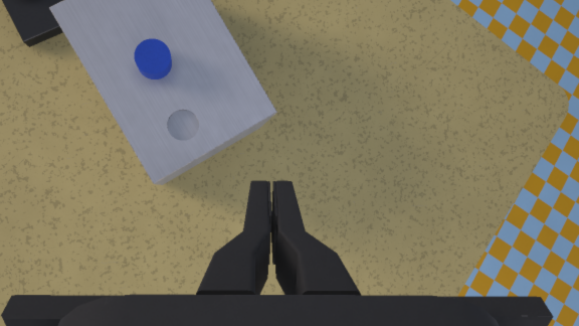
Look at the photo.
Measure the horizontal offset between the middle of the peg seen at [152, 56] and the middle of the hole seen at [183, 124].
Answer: 4 cm
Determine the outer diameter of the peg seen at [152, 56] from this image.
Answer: 2 cm
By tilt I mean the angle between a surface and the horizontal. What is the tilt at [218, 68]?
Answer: 0 degrees
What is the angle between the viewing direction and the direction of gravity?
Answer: 12 degrees
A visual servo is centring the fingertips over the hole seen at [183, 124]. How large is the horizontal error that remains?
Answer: 5 cm
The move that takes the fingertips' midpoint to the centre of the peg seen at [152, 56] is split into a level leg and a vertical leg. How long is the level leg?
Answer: 9 cm
